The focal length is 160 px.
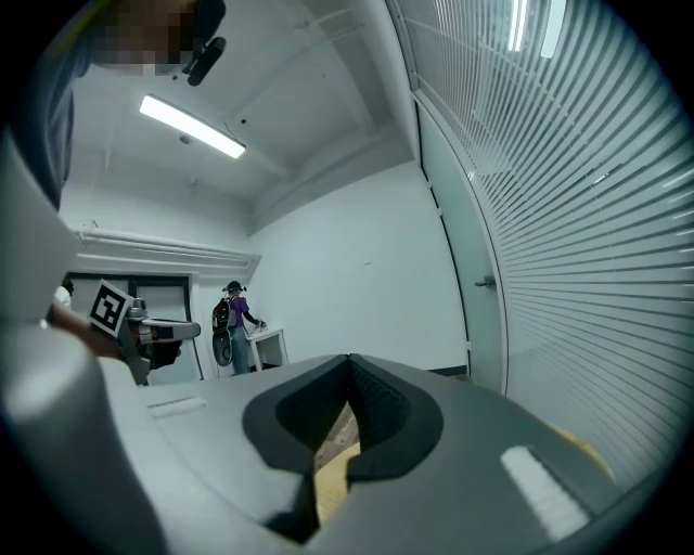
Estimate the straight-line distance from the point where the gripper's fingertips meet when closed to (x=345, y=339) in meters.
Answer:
2.021

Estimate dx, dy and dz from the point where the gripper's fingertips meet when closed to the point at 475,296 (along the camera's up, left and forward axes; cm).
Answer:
(-10.3, -94.2, 92.4)

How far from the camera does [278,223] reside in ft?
8.033

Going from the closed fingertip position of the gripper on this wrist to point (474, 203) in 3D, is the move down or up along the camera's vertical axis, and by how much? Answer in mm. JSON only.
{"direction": "up", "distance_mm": 401}

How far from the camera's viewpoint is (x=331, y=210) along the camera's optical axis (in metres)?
2.041

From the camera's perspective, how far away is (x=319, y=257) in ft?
6.953

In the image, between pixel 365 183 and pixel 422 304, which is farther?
pixel 365 183

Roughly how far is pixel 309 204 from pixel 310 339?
1.921m

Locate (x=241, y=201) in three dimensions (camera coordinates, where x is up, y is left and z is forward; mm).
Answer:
(1418, 2048, 2648)

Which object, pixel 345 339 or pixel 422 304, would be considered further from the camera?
pixel 345 339

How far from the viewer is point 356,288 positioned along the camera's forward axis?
1.916 meters

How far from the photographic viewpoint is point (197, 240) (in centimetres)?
192.2

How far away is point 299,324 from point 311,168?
232.5 centimetres

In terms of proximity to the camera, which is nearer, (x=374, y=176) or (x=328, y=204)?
(x=374, y=176)

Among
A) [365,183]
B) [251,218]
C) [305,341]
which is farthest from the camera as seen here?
[251,218]

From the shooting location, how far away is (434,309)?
5.117 feet

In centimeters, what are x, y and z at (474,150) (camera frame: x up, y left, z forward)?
(52.4, -52.6, 48.3)

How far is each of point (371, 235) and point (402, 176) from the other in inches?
30.82

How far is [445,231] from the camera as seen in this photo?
149.4 cm

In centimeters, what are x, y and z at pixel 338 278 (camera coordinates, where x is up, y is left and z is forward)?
(-3.4, 12.1, 200.7)

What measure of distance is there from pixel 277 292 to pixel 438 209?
8.034 feet

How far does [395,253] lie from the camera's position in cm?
172.0

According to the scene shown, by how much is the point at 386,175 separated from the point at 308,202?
112.8 cm

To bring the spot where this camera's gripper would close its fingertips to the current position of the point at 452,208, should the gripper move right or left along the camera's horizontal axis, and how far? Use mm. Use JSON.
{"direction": "right", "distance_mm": 799}

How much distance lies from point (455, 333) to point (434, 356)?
1.125 feet

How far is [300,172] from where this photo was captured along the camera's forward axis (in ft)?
7.420

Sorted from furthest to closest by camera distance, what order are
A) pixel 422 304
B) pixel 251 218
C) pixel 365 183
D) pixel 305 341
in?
pixel 251 218 > pixel 305 341 > pixel 365 183 > pixel 422 304
